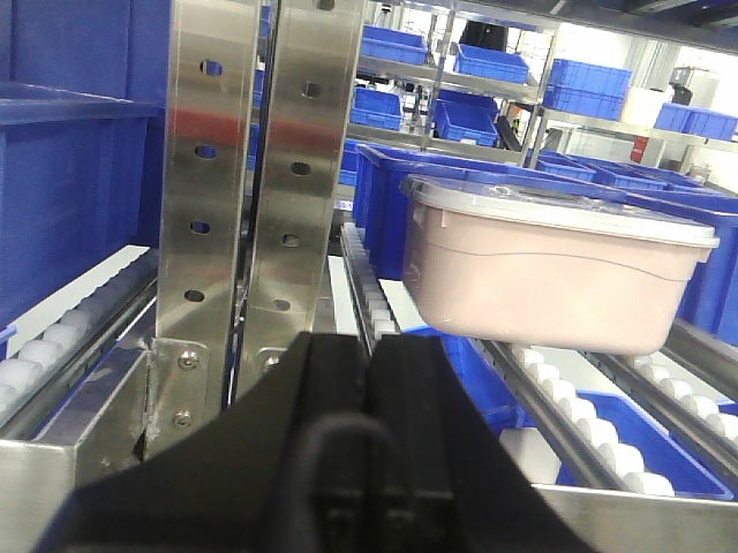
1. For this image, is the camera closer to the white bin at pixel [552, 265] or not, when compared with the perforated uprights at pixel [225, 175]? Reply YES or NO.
NO
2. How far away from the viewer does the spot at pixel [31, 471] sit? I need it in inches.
10.9 inches
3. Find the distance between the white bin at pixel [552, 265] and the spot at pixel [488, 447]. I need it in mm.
517 millimetres
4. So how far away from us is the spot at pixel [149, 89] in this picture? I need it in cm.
68.6 centimetres
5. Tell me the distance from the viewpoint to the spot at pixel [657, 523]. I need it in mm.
355 millimetres
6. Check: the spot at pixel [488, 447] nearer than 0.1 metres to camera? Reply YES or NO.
YES
